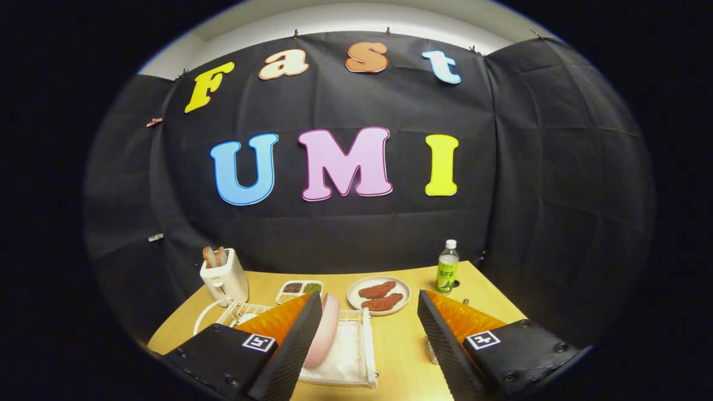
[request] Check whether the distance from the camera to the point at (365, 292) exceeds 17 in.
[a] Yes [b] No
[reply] [a] Yes
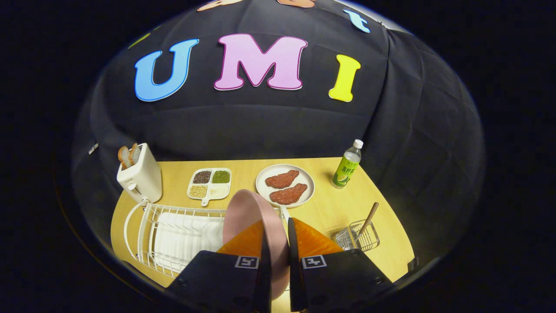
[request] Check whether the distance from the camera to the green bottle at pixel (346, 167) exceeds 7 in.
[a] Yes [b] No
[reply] [a] Yes
